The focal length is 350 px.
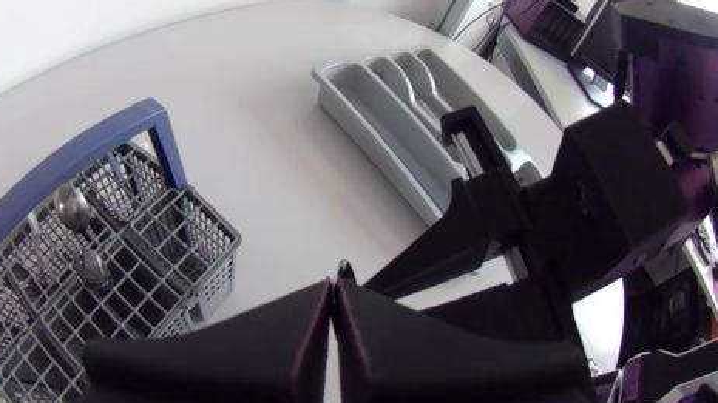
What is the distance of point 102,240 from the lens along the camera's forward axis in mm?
200

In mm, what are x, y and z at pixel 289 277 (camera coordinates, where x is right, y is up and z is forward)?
(-73, -81, 362)

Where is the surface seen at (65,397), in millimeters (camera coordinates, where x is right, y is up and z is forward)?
(-182, -126, 136)

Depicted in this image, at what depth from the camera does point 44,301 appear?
16.0 cm

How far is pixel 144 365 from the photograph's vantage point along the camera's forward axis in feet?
0.120

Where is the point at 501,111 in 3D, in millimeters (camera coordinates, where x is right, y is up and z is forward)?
(311, 193, 702)

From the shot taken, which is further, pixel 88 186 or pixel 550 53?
pixel 550 53

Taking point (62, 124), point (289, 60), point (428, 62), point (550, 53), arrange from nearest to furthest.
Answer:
1. point (62, 124)
2. point (289, 60)
3. point (428, 62)
4. point (550, 53)

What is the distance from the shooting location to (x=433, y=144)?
47.9 cm

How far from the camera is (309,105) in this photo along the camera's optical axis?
1.678ft

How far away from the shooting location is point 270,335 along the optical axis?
0.188ft

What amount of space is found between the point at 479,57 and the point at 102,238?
893 mm

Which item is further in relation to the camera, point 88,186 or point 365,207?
point 365,207

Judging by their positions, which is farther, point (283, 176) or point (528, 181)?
point (528, 181)

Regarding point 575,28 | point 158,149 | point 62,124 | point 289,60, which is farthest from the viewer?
point 575,28

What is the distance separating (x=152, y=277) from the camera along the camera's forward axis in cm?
20.3

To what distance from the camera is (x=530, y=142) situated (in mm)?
681

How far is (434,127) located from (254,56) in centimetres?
32.2

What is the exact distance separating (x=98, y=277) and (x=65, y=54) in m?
0.503

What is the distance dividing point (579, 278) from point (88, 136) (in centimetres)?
23.0

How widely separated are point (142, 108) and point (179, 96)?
323 mm

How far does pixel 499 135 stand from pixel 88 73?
705mm

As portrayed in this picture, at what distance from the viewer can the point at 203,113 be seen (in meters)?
0.437
